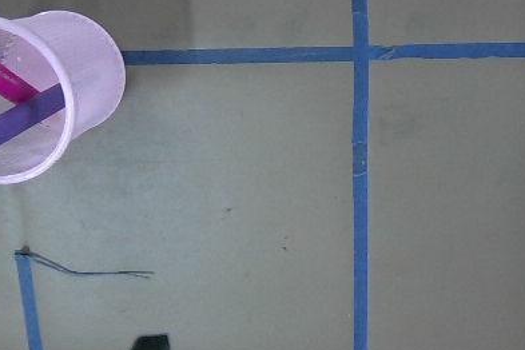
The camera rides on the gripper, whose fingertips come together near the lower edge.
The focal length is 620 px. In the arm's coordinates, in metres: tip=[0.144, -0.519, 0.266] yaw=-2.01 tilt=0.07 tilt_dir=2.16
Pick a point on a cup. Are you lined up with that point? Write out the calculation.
Cup: at (95, 79)
Spot straight below the gripper: (341, 139)
Gap right in the image ≈ -0.146 m
Gap up in the image ≈ 0.049 m
Image right, in the arm's axes = (cos(yaw), sin(yaw)) = (cos(-2.01), sin(-2.01)) = (-0.425, -0.905)
Image up, in the arm's axes = (-sin(yaw), cos(yaw)) = (0.905, -0.425)
Move = gap right * image right + gap up * image up = -0.146 * (-0.425, -0.905) + 0.049 * (0.905, -0.425) = (0.106, 0.111) m
New position = tip + move = (0.144, -0.519) + (0.106, 0.111) = (0.250, -0.408) m
Length of the move = sqrt(0.106^2 + 0.111^2) = 0.153 m
Lined up (within 0.02 m)? 0.153 >= 0.02, so no
